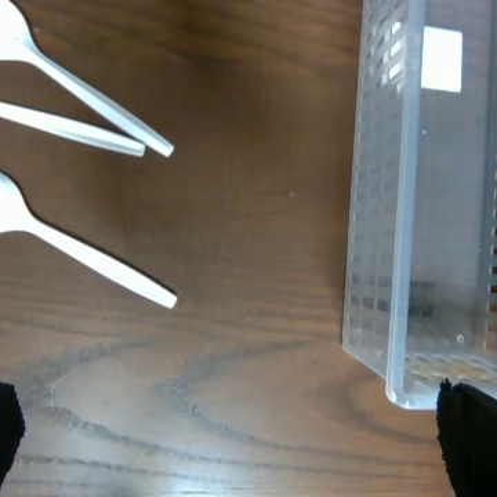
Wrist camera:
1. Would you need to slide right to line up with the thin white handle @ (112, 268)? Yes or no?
no
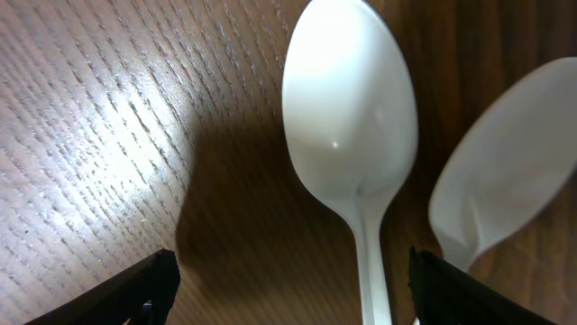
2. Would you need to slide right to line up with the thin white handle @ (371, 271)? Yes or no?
yes
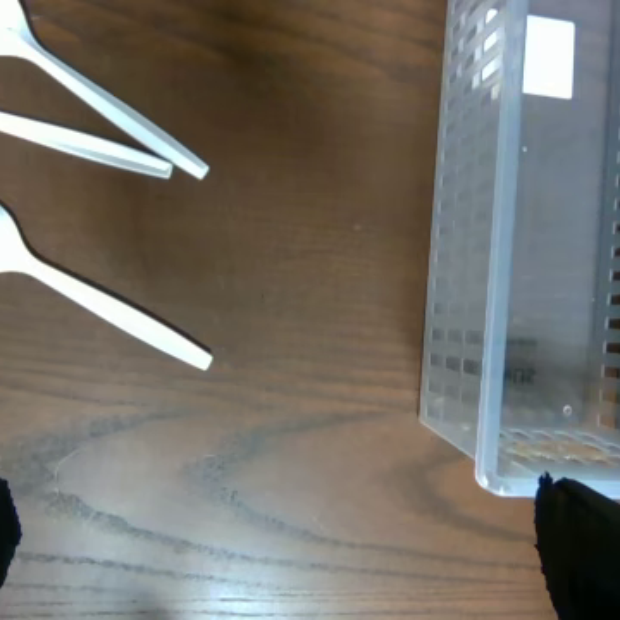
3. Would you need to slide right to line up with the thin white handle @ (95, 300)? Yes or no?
no
